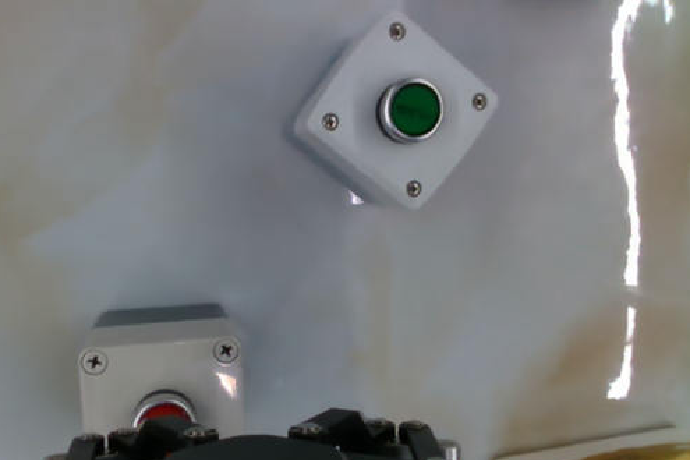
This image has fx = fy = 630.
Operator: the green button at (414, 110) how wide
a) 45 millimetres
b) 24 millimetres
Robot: b)
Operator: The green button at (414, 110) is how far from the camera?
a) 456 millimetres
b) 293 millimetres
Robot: b)
